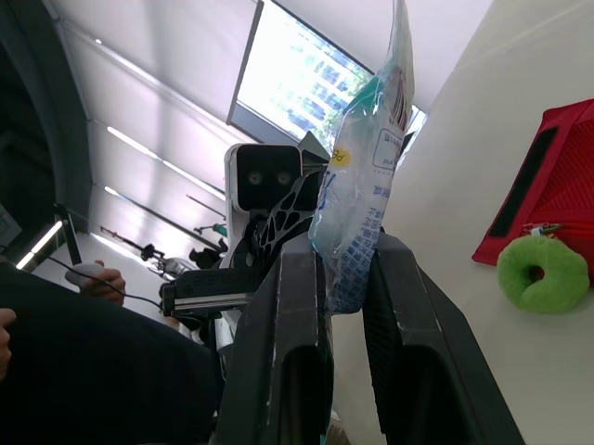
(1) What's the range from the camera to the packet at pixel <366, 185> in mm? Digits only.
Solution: 75
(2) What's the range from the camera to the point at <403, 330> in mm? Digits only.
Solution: 62
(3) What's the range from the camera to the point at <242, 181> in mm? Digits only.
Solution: 245
